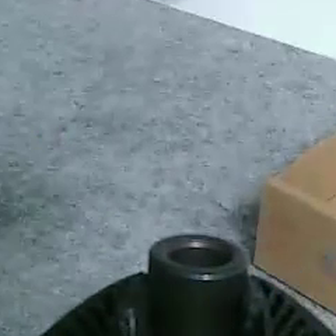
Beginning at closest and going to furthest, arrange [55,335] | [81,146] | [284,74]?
[55,335] → [81,146] → [284,74]

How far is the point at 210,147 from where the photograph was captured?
379mm

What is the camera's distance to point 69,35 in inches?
19.75

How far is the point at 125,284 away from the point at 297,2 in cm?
41.1

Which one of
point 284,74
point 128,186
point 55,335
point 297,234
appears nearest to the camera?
point 55,335

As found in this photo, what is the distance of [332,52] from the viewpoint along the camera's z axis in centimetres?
49.1

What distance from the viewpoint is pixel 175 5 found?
1.839 ft

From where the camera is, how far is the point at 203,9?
546mm

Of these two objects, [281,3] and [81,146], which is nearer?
[81,146]

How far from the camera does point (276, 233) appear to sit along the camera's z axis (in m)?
0.28

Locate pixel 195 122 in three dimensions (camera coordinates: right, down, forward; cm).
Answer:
(1.7, -2.9, 40.2)

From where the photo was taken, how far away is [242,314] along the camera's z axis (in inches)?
4.75

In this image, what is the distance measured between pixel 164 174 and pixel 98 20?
0.724 feet

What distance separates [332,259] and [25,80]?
26.2cm

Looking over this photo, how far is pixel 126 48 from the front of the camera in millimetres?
488

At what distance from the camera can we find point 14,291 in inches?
11.05

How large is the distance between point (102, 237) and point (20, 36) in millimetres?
240

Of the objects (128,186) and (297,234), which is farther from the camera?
(128,186)

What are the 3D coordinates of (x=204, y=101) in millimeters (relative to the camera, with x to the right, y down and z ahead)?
(25, -45, 426)

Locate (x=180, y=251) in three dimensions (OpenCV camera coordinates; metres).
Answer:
(0.002, 0.017, 0.129)

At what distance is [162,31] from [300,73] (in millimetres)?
122

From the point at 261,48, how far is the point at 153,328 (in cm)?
40.6

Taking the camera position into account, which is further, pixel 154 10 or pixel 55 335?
pixel 154 10
